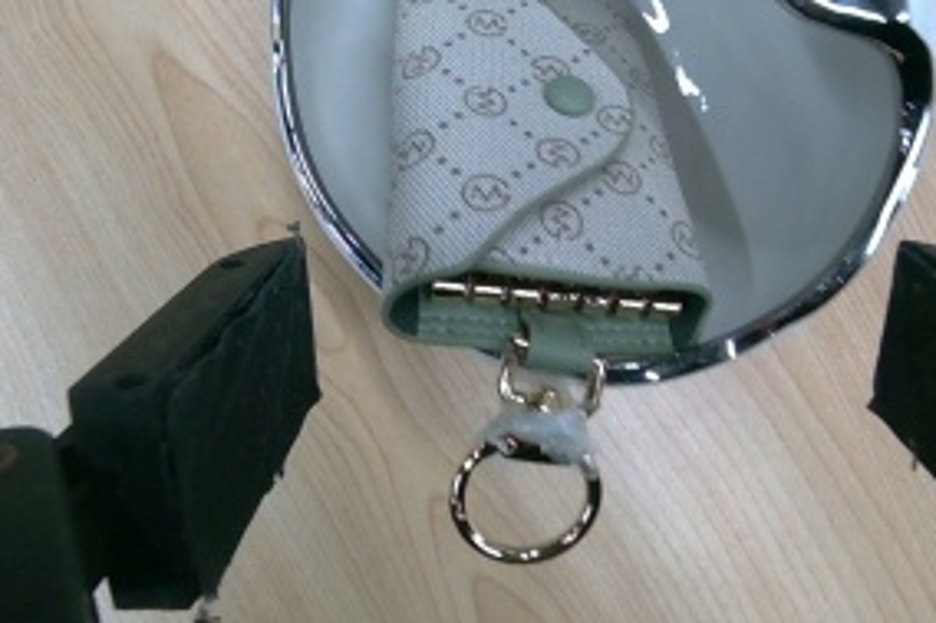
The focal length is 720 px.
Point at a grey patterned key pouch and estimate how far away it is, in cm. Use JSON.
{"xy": [542, 268], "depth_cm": 12.6}
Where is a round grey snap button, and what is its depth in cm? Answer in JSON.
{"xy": [571, 93], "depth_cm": 14.5}
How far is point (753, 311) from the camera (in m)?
0.139
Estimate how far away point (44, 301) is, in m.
0.198
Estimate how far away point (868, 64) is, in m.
0.125
